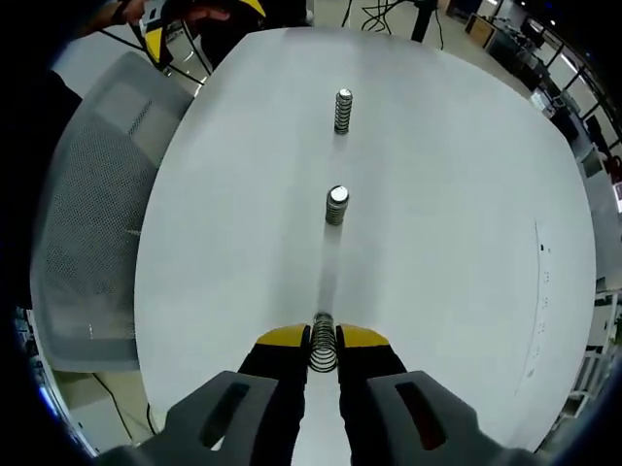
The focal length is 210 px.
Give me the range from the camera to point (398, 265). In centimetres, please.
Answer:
17.9
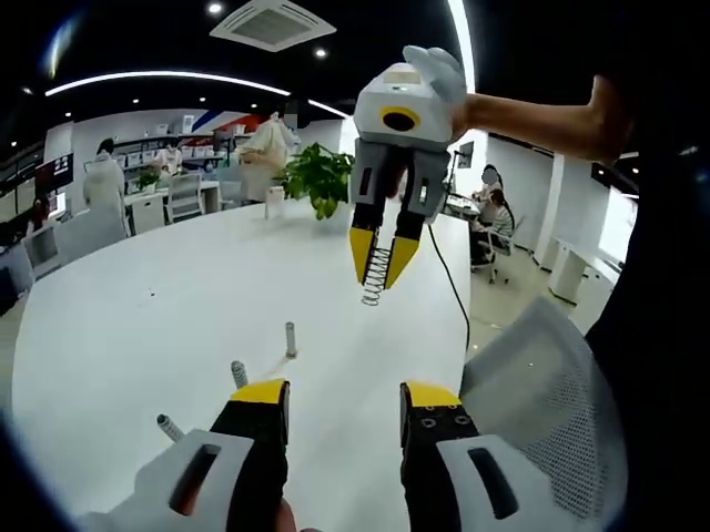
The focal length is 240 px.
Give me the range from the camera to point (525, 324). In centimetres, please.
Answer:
25.1
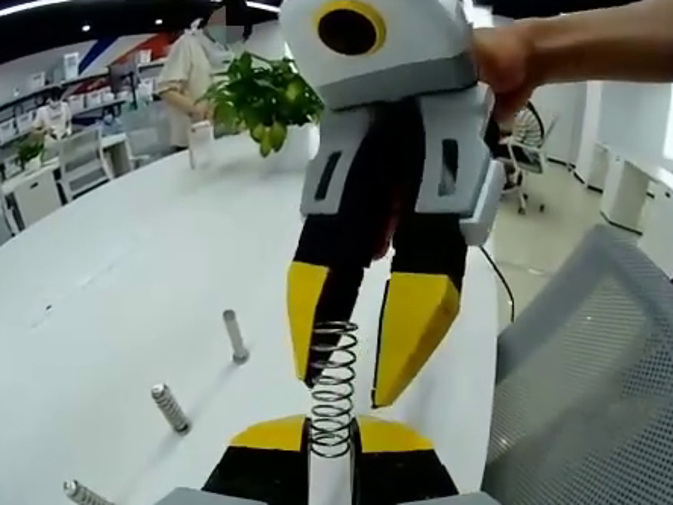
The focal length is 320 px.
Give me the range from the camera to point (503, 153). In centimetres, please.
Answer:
251.7
